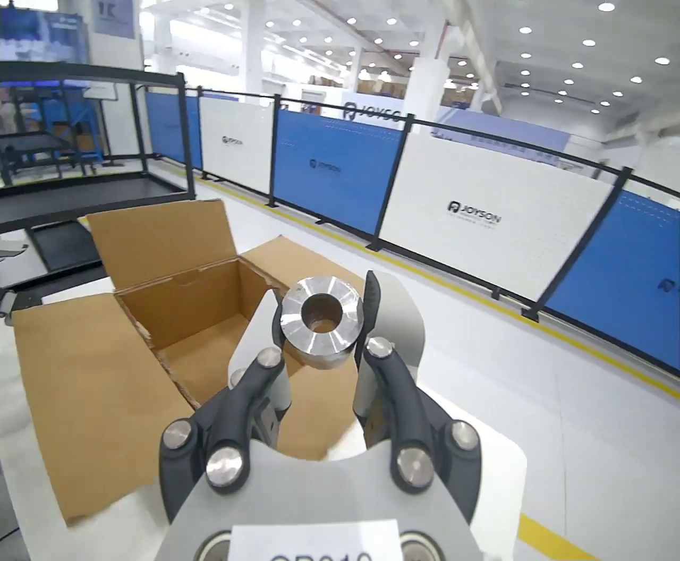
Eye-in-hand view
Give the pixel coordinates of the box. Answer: (175,298)
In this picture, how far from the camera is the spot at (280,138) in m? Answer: 2.64
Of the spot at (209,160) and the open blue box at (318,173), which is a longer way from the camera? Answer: not in this picture
